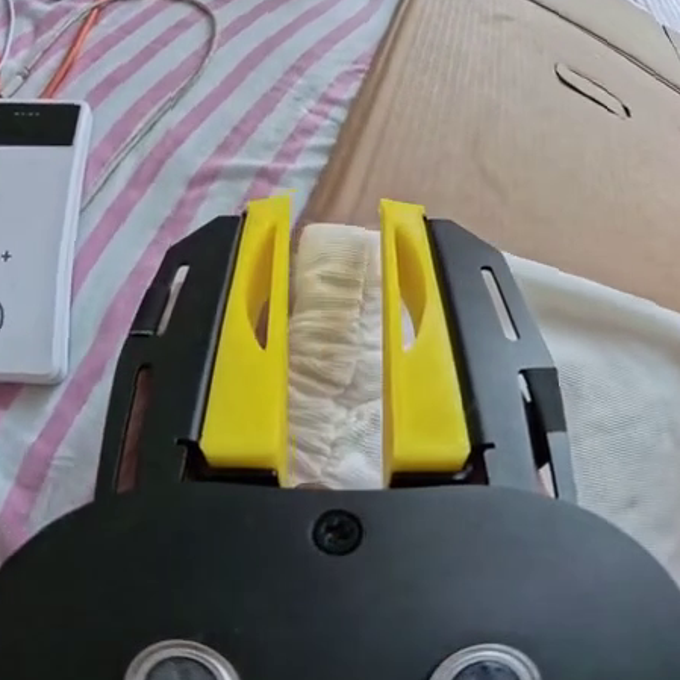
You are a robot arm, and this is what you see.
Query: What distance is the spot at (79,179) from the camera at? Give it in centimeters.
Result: 29.4 centimeters
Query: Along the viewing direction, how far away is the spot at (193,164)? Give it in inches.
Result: 13.6 inches
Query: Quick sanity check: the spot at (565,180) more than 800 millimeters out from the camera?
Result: no
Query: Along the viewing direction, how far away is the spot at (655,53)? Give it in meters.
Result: 0.651 meters
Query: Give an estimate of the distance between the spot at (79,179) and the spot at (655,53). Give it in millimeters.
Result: 1105 millimeters
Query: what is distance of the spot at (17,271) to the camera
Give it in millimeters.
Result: 259 millimeters
